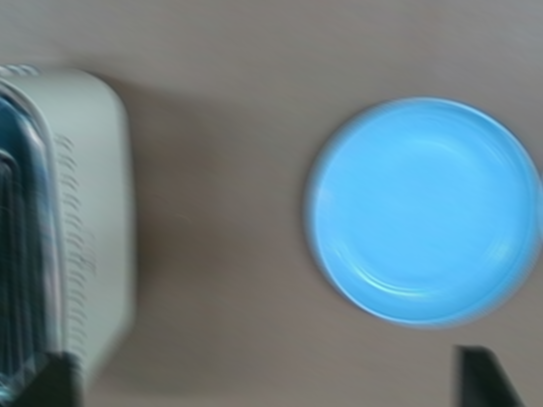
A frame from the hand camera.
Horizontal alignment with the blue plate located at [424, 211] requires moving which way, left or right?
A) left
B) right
B) right
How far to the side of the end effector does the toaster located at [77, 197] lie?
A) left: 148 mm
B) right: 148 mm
A) left: 148 mm
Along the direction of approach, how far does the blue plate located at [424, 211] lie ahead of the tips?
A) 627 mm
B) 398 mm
B) 398 mm
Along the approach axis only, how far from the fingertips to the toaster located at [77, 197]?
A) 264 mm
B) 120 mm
A) 264 mm
